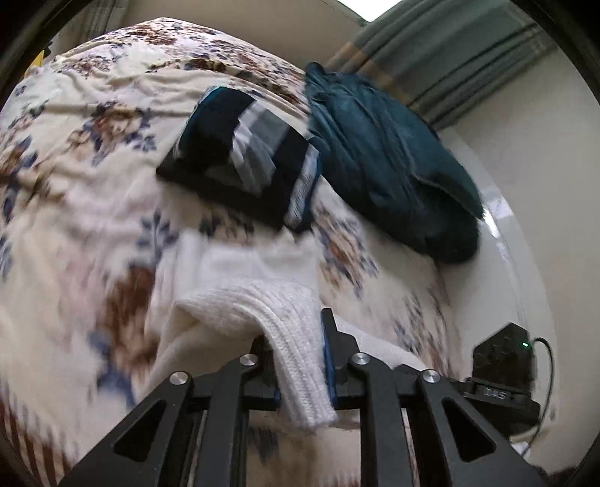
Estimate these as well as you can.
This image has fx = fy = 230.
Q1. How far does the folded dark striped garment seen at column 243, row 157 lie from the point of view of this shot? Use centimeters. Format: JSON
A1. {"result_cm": 32.1}

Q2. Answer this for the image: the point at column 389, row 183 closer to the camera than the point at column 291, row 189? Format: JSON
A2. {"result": false}

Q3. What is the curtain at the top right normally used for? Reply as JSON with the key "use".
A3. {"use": "covering a window"}

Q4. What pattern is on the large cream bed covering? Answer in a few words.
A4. Brown and blue flowers

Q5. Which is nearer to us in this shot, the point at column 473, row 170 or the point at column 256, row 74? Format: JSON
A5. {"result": "point at column 256, row 74"}

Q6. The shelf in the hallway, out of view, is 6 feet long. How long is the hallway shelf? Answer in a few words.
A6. 6 feet long

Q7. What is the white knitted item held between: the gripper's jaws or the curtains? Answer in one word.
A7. Jaws

